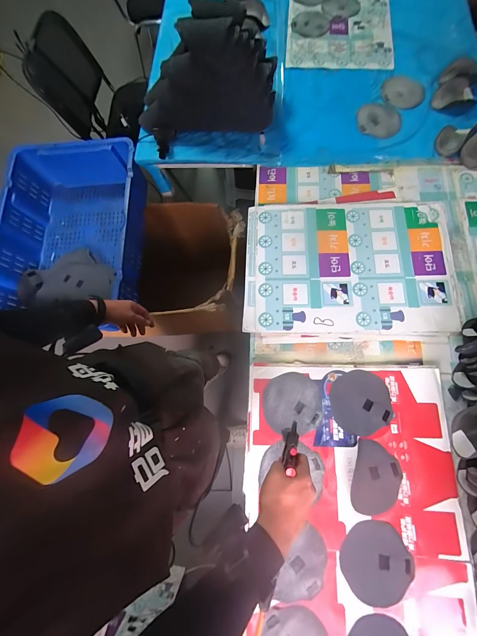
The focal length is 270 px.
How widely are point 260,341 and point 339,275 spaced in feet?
0.955

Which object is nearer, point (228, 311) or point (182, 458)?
point (182, 458)

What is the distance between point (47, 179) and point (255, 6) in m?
1.086

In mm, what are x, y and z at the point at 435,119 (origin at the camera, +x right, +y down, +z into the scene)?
(703, -708, 884)

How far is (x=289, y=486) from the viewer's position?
16.42 inches

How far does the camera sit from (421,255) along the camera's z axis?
739mm

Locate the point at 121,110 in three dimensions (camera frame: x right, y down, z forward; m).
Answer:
(-0.579, -1.046, 1.367)

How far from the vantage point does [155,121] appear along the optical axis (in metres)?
1.007

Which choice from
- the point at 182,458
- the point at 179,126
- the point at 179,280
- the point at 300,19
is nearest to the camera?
the point at 182,458

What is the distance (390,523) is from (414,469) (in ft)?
0.418

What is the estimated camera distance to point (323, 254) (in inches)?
30.14

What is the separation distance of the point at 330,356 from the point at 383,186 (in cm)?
57.8

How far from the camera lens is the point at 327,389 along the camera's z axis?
680 mm

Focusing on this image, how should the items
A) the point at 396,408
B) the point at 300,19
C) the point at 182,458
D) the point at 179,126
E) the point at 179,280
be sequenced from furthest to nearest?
the point at 179,280
the point at 300,19
the point at 179,126
the point at 396,408
the point at 182,458

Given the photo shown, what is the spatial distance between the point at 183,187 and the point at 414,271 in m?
1.379

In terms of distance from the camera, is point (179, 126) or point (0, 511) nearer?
point (0, 511)

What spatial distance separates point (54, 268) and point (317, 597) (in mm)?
1237

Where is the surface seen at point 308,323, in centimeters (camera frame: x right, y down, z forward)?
(19.2, 1.0, 72.3)

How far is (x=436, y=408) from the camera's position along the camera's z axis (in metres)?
0.639

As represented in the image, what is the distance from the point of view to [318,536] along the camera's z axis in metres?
0.616

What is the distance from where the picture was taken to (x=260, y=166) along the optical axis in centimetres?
88.7

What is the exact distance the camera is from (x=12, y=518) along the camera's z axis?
8.36 inches
